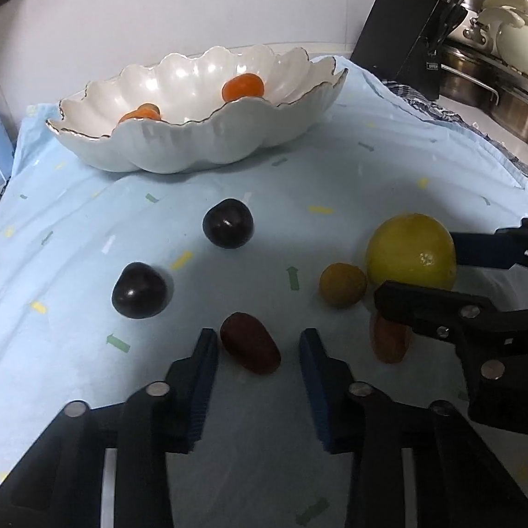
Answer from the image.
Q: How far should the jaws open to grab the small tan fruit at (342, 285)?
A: 0.9 inches
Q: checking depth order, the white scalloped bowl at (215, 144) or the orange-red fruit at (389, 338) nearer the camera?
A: The orange-red fruit
